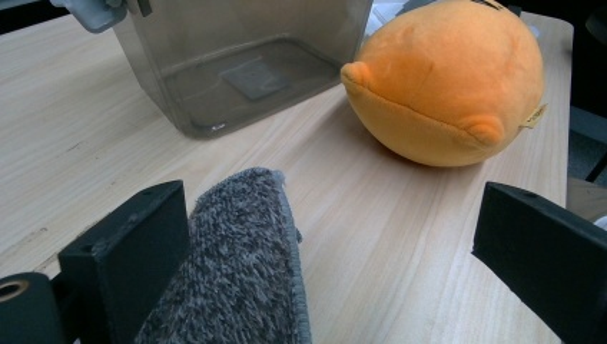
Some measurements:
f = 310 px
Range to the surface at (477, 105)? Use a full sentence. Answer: The surface at (477, 105) lies at roughly 0.18 meters from the camera.
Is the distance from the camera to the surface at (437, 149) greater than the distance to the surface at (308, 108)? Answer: no
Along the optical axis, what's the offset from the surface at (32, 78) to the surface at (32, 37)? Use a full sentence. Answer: The difference in camera distance, the surface at (32, 37) minus the surface at (32, 78), is 0.06 meters.
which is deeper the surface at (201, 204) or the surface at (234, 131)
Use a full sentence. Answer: Of the surface at (201, 204) and the surface at (234, 131), the more distant from the viewpoint is the surface at (234, 131).
